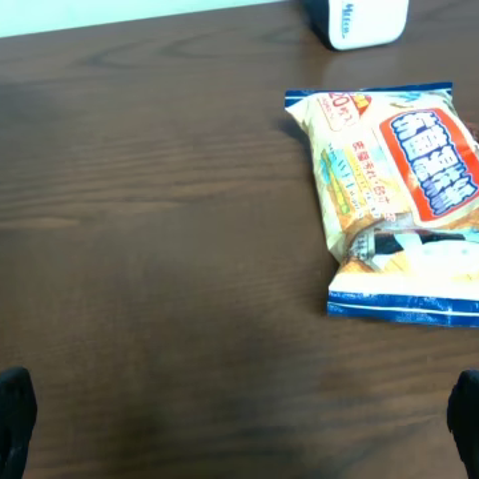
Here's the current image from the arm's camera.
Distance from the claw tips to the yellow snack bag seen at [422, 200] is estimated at 19.8 cm.
